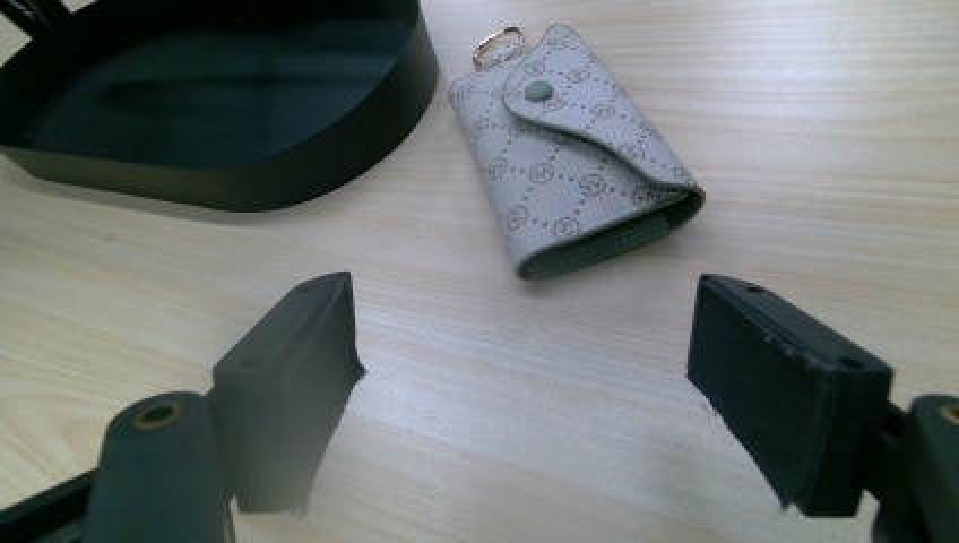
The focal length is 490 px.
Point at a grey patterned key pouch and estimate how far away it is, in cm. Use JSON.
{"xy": [593, 191], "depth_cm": 16.2}
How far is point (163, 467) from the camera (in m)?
0.053
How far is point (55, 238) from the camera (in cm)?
24.8
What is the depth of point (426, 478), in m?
0.145
